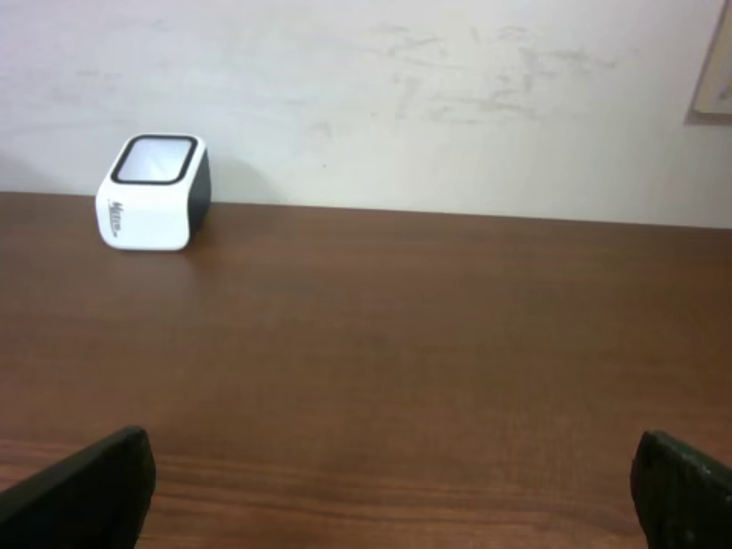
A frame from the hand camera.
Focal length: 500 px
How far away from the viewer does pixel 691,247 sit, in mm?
approximately 569mm

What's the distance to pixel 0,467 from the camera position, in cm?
approximately 29.0cm

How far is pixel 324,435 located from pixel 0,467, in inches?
approximately 7.2in

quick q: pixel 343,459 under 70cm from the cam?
yes

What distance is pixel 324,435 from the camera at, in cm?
approximately 31.3cm

